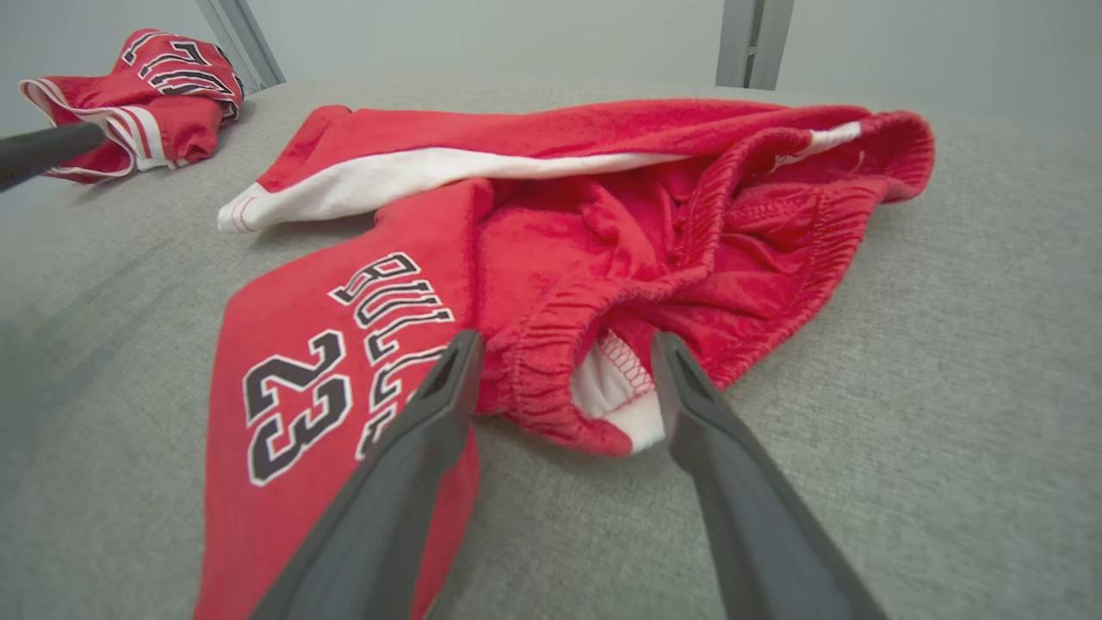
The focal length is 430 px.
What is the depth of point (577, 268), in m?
0.15
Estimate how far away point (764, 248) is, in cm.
14.9
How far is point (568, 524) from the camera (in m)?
0.11
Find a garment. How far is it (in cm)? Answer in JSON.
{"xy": [591, 225], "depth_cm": 16.1}
